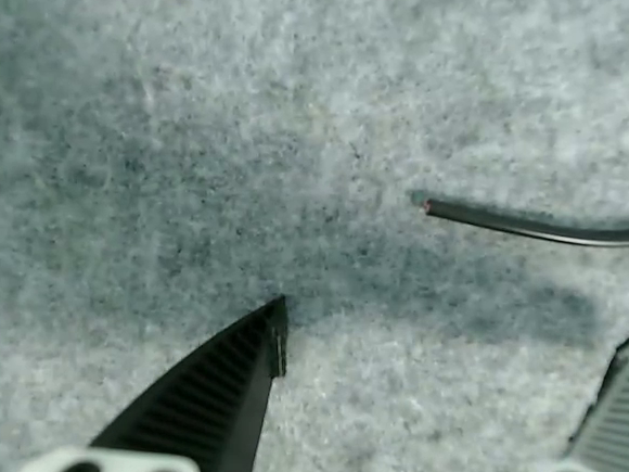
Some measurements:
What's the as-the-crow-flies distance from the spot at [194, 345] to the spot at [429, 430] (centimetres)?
About 6.2 cm.
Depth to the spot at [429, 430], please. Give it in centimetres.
The depth is 12.2 cm.
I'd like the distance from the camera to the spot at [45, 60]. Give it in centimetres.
10.5 cm or so.
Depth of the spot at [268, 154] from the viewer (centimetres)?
Its depth is about 10.8 cm.
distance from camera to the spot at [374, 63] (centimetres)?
10.2 cm.
